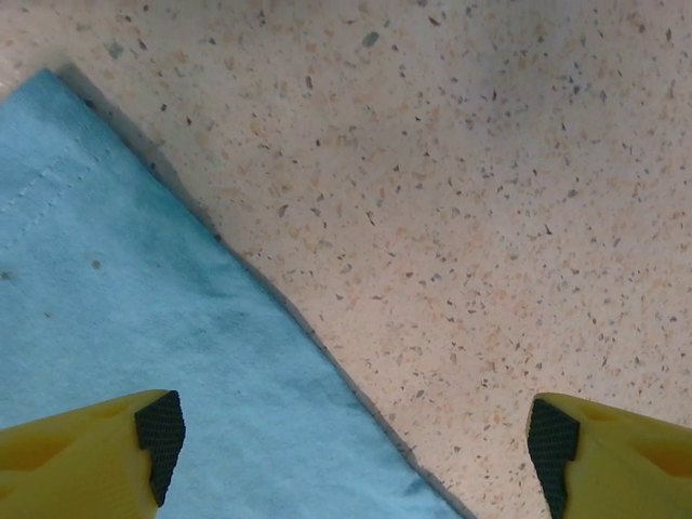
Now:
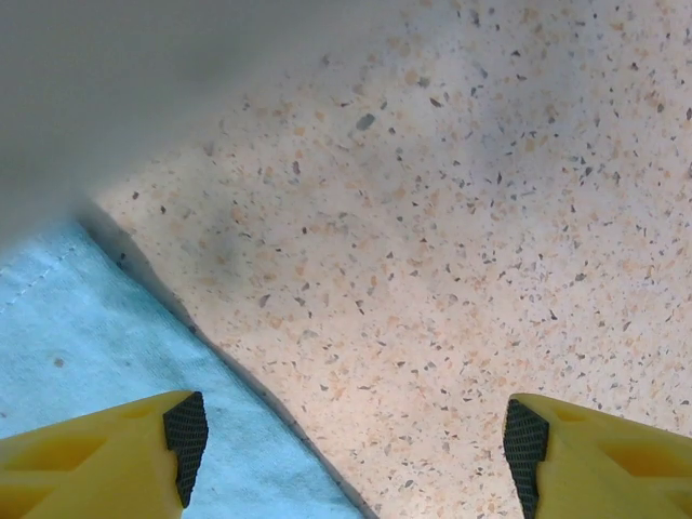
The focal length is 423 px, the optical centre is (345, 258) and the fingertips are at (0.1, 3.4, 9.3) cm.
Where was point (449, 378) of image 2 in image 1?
[454, 290]
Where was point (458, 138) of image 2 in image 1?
[456, 56]
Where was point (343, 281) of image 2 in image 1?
[354, 193]
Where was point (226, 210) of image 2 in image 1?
[246, 122]
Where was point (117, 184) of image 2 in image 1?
[146, 96]
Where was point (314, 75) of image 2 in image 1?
out of view
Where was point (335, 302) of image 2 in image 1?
[347, 213]
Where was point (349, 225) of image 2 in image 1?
[358, 138]
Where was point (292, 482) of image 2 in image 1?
[311, 387]
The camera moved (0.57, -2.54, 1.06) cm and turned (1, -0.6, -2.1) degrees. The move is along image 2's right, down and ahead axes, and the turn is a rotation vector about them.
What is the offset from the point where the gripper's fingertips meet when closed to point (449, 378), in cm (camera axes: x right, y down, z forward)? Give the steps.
Same point in image 1: (454, 290)
Lens distortion: small
Corrected for the turn = (454, 290) rotated by (-1, 0.6, 2.1) degrees = (458, 302)
Parallax in y = 302 − 378 = -76 px
Pixels from centre = 302 − 258 = 44 px
Depth = (focal length × move down − pixels from centre × move ahead) / parallax = (423 × (-2.54) − 44 × 1.06) / (-76) = (-1074.42 − 46.64) / (-76) = -1121.06 / (-76) = 14.8 cm
Right of the camera = (x − centre x) × depth / focal length = (449 − 345) × 14.8 / 423 = 3.6 cm
Down from the camera = (y − centre y) × depth / focal length = (378 − 258) × 14.8 / 423 = 4.2 cm
Offset = (right, down, depth) − fingertips = (3.6, 4.2, 14.8) − (0.1, 3.4, 9.3) = (3.5, 0.8, 5.5) cm
Would closing now pinch that exact spot? no
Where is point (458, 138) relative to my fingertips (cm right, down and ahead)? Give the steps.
Same point in image 1: (456, 56)
Lens distortion: small
Corrected for the turn = (456, 56) rotated by (-1, 0.6, 2.1) degrees = (467, 69)
Parallax in y = 69 − 138 = -69 px
Pixels from centre = 69 − 258 = -189 px
Depth = (focal length × move down − pixels from centre × move ahead) / parallax = (423 × (-2.54) − (-189) × 1.06) / (-69) = (-1074.42 − (-200.34)) / (-69) = -874.08 / (-69) = 12.7 cm
Right of the camera = (x − centre x) × depth / focal length = (458 − 345) × 12.7 / 423 = 3.4 cm
Down from the camera = (y − centre y) × depth / focal length = (138 − 258) × 12.7 / 423 = -3.6 cm
Offset = (right, down, depth) − fingertips = (3.4, -3.6, 12.7) − (0.1, 3.4, 9.3) = (3.3, -7.0, 3.4) cm
Would closing now pinch that exact spot? no
